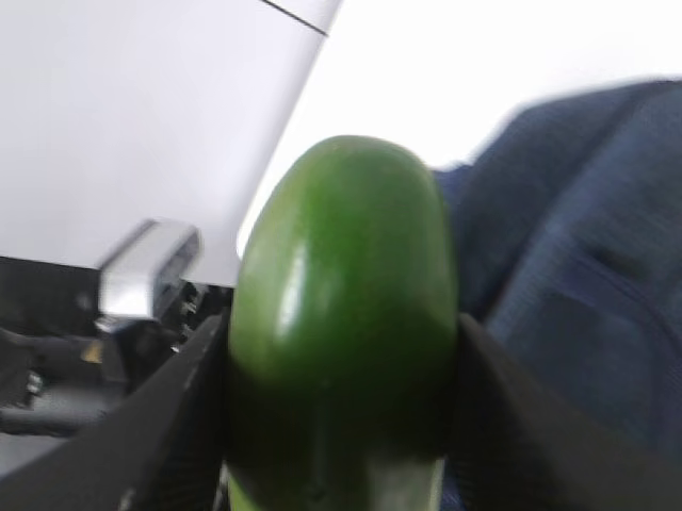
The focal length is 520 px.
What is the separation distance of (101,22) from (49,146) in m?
0.17

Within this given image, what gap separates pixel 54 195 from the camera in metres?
0.69

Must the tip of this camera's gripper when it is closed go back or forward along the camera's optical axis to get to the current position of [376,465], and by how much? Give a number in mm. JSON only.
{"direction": "back", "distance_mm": 31}

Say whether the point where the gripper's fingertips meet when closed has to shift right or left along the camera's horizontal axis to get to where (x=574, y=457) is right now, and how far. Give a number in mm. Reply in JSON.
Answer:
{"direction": "right", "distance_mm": 30}

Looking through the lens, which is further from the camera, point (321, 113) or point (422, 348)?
point (321, 113)

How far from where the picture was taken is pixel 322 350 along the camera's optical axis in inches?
3.33

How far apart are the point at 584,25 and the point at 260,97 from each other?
42.2 cm

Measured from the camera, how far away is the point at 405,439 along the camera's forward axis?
0.09 metres

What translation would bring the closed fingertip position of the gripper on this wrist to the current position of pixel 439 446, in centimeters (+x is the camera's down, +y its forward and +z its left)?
(1.5, -2.1, -1.9)

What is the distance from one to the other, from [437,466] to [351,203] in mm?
55

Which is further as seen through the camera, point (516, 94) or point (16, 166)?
point (16, 166)

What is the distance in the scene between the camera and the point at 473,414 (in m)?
0.09

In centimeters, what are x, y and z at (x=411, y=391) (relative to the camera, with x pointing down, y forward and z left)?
(2.7, 9.0, -1.2)

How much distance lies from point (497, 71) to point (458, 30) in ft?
0.23

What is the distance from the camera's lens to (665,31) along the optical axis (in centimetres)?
35.2

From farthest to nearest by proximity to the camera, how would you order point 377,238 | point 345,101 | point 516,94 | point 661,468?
point 345,101 → point 516,94 → point 377,238 → point 661,468

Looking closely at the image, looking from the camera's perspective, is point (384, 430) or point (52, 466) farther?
point (384, 430)

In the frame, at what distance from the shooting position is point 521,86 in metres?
0.43

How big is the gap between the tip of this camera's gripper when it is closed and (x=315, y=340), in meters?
0.04

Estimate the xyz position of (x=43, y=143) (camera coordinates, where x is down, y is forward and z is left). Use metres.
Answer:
(-0.112, 0.636, 0.362)

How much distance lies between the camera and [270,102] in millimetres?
714

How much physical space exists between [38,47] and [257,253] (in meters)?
0.61

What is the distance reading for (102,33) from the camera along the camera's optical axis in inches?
22.92

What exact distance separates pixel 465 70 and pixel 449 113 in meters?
0.04

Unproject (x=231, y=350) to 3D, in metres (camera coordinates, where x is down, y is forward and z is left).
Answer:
(0.021, 0.098, 0.021)

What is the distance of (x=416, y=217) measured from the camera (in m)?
0.09

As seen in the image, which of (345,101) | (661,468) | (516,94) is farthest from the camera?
(345,101)
